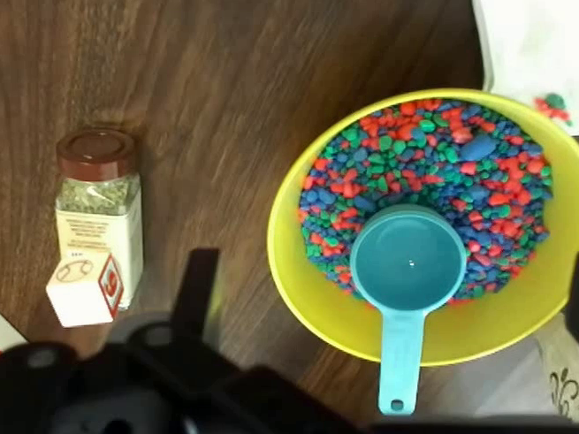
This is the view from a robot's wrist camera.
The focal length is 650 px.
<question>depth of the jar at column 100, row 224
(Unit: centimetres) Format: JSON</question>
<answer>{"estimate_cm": 37.3}</answer>
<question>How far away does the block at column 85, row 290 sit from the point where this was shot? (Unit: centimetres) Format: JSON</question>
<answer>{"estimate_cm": 36.1}</answer>
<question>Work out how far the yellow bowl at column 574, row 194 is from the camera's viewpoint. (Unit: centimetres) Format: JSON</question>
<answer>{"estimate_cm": 34.6}</answer>
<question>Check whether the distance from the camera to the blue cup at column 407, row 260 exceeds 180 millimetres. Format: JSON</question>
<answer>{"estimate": true}</answer>
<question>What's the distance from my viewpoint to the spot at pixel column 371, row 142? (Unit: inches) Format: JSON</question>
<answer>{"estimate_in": 13.8}</answer>
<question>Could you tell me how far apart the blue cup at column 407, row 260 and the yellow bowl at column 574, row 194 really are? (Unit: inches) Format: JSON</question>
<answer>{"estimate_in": 3.7}</answer>
